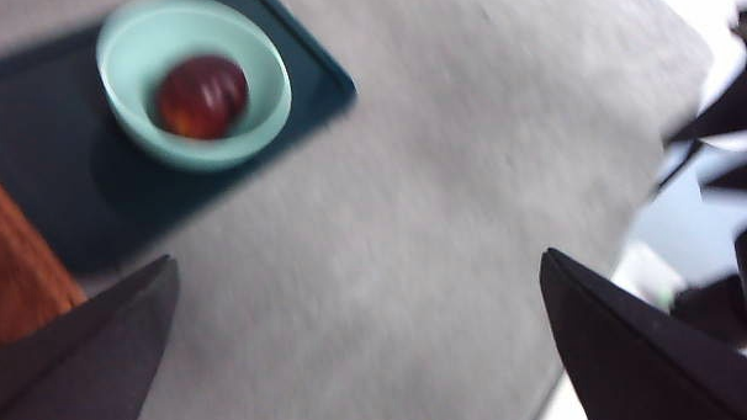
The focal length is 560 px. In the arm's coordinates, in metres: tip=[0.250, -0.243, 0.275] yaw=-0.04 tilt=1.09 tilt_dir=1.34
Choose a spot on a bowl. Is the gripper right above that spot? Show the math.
Bowl: at (131, 36)
Where the gripper would land: below the image
Offset right in the image ≈ -0.100 m
Offset up in the image ≈ 0.234 m
Image right, in the arm's axes = (cos(yaw), sin(yaw)) = (cos(-0.04), sin(-0.04)) = (0.999, -0.040)
Image up, in the arm's axes = (-sin(yaw), cos(yaw)) = (0.040, 0.999)
Move = offset right * image right + offset up * image up = -0.100 * (0.999, -0.040) + 0.234 * (0.040, 0.999) = (-0.091, 0.238) m
Goal = tip + move = (0.250, -0.243) + (-0.091, 0.238) = (0.159, -0.005) m
Distance to move = sqrt((-0.091)^2 + 0.238^2) = 0.255 m
Lined up (within 0.02 m)? 0.255 >= 0.02, so no
